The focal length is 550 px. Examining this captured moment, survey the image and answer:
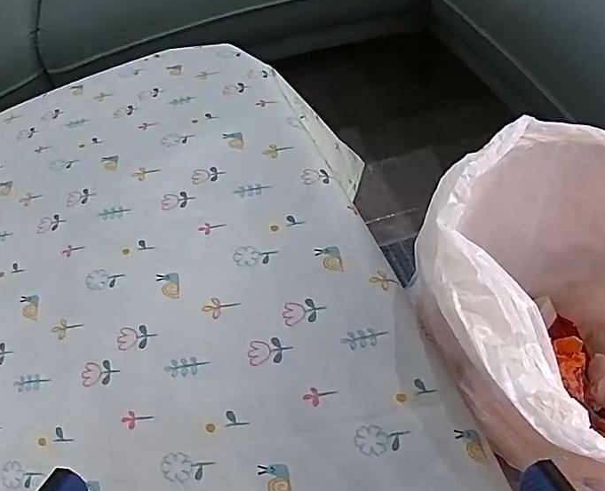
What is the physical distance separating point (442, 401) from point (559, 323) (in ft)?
0.79

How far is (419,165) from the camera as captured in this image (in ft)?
3.32

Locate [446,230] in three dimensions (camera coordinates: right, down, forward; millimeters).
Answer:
(74, -9, 275)

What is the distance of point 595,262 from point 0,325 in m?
0.46

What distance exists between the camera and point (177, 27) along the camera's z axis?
81.6 centimetres

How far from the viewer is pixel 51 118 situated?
1.515ft

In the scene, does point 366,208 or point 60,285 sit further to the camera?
point 366,208

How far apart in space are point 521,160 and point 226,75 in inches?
10.30

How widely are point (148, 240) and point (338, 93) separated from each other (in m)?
0.90

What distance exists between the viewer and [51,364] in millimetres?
294

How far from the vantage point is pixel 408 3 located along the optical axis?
36.35 inches

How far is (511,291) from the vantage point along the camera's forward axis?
9.98 inches

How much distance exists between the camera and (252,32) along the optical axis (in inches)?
34.50

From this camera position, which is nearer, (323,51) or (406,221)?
(406,221)

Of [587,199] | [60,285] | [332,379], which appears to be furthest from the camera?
[587,199]

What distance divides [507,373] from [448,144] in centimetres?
88.2

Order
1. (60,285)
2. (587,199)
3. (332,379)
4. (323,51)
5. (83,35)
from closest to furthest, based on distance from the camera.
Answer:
(332,379) → (60,285) → (587,199) → (83,35) → (323,51)

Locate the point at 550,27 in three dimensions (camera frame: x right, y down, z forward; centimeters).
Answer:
(33.1, -30.4, 64.7)

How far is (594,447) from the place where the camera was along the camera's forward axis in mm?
201

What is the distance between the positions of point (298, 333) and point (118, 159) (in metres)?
0.21

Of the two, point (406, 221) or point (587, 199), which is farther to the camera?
point (406, 221)

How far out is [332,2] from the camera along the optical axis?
34.64 inches

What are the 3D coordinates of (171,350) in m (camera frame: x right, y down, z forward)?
(-0.073, 0.057, 0.294)
